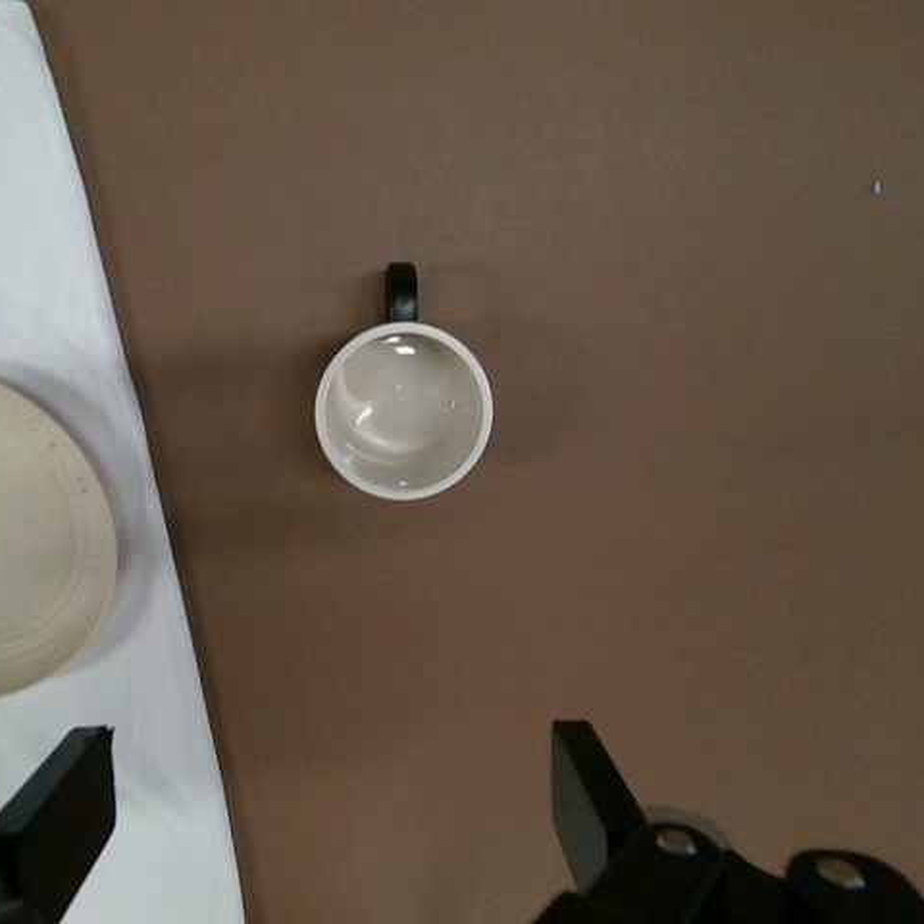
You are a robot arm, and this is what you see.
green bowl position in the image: Not found.
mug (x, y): <405, 412>
